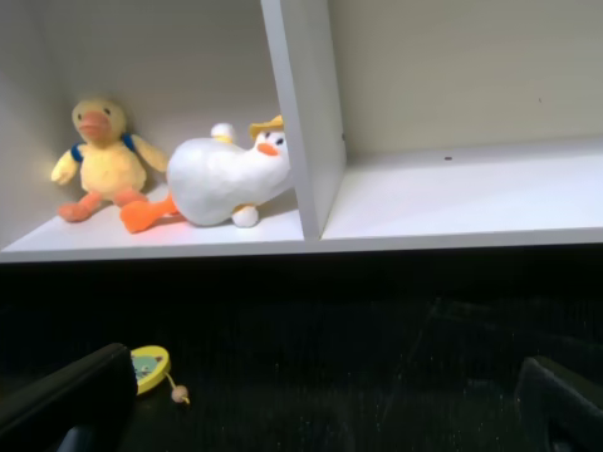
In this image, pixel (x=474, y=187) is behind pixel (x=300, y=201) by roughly 2 inches.
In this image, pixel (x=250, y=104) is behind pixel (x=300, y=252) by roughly 5 inches.
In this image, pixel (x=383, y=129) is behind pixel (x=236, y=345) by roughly 4 inches.
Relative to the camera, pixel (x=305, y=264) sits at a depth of 18 inches.
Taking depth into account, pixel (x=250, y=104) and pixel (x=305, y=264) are 7 inches apart.
